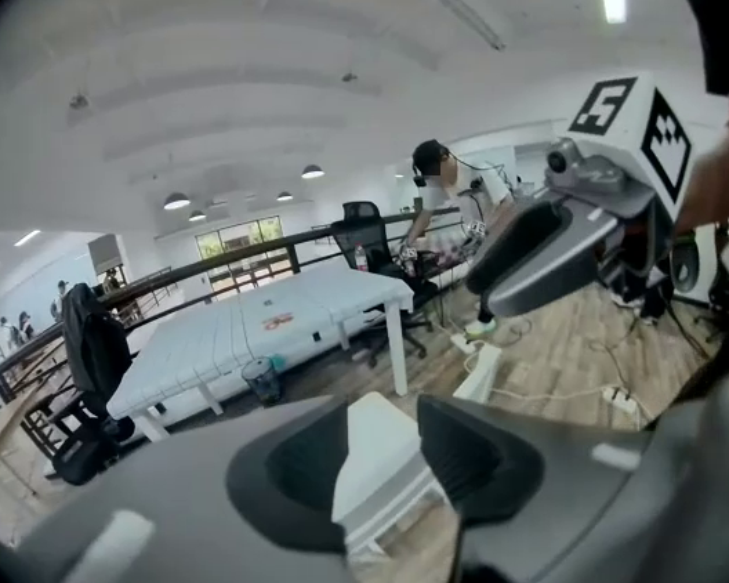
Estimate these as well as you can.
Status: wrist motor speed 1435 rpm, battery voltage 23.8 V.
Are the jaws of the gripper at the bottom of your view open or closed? Open, with a gap between them
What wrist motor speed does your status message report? The reported wrist motor speed is 1435 rpm.
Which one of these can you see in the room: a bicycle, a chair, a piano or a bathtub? Chair
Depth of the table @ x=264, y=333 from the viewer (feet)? ~2.2 feet
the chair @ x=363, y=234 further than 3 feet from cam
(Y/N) Y
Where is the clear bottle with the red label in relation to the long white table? The bottle is on the far end of the long white table.
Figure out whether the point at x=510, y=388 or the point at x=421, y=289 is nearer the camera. the point at x=510, y=388
